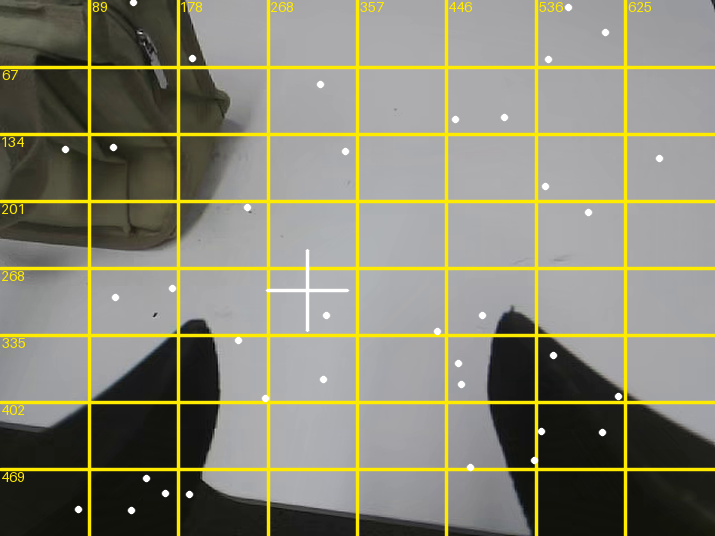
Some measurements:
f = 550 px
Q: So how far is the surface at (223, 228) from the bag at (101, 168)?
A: The distance is about 9.8 cm.
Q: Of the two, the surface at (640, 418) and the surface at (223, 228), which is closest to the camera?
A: The surface at (640, 418), by the look of it.
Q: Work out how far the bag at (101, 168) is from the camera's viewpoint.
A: Depth: 39.1 cm.
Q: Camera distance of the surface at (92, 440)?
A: 7.6 cm or so.
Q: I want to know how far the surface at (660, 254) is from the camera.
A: About 41.7 cm.
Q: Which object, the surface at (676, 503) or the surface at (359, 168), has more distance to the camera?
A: The farther one is the surface at (359, 168).
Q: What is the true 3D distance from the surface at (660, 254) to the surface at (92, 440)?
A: ~43.2 cm
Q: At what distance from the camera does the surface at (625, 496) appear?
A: 6.6 cm.
